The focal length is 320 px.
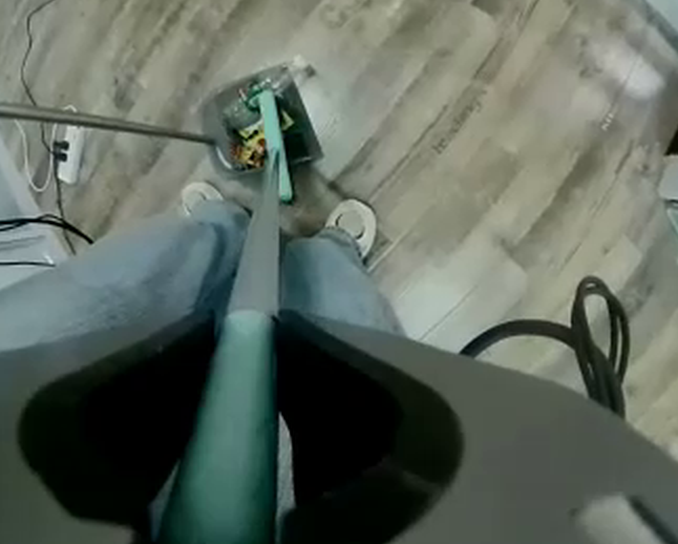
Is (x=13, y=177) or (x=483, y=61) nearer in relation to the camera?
(x=483, y=61)

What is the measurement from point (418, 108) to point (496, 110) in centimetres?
18.2

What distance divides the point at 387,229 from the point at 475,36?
19.97 inches

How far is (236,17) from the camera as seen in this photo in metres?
0.651

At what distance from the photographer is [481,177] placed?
2.361ft

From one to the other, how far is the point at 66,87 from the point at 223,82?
2.444 feet

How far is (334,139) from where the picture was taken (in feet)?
2.397

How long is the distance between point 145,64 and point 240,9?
367mm

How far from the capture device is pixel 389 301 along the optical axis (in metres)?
0.833

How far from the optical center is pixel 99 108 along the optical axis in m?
0.783

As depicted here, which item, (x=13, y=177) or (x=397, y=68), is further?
(x=13, y=177)

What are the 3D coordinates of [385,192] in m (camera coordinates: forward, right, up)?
(0.756, 0.113, 0.182)

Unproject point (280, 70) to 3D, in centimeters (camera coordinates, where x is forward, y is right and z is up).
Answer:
(68.5, -13.0, 50.1)

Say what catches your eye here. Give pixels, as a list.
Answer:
- thin dustpan rod (78, 118)
- coiled black cable (588, 339)
- green broom handle (229, 446)

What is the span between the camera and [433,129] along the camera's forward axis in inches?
27.52

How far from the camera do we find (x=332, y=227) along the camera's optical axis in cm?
78.2

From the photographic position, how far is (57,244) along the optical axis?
0.962m

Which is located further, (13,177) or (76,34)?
(13,177)
